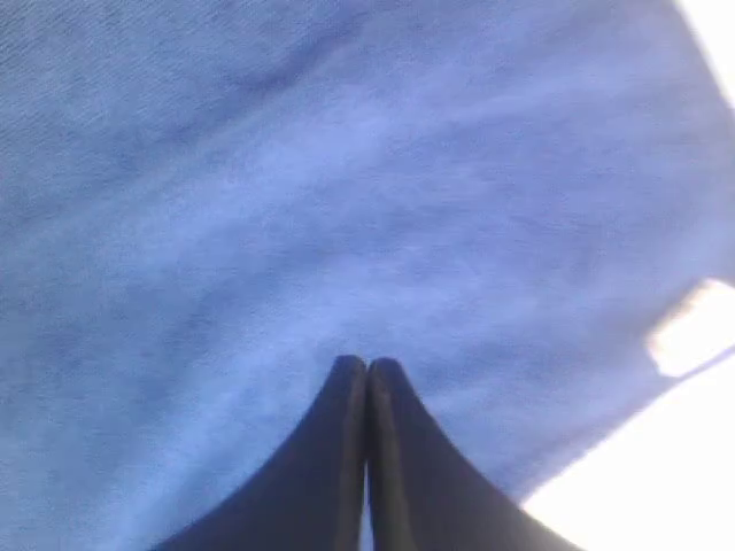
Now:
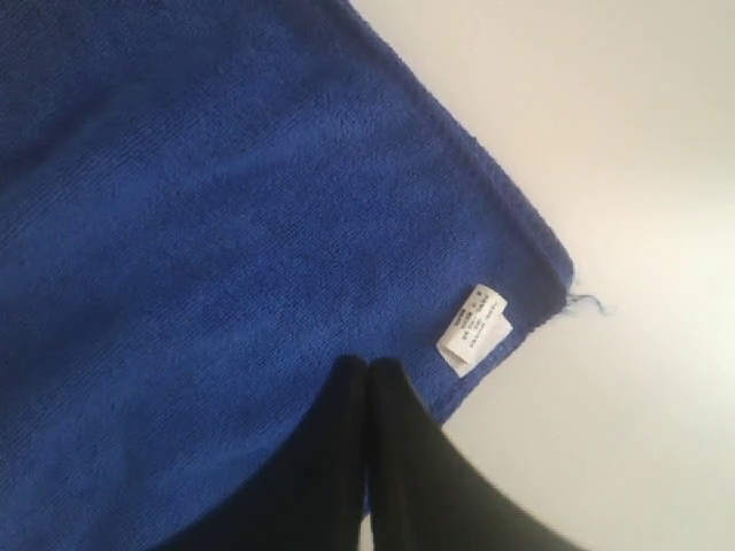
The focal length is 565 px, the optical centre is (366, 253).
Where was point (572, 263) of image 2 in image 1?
out of view
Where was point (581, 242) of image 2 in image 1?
out of view
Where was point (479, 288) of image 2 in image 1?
[705, 282]
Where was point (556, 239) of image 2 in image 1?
out of view
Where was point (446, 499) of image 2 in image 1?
on the gripper
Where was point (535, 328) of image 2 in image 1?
out of view
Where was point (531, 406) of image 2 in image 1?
out of view
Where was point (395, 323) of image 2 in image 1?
[604, 305]
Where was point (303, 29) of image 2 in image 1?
out of view
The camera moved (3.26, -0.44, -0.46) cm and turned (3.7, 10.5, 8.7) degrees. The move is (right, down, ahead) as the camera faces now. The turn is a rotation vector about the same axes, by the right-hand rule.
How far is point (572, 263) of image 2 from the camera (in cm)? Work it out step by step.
Match in image 1: out of view, so can't triangulate
Depth by eye ≈ 20.6 cm
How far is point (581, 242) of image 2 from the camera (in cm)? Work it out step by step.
Match in image 1: out of view, so can't triangulate
Depth by eye ≈ 20.9 cm
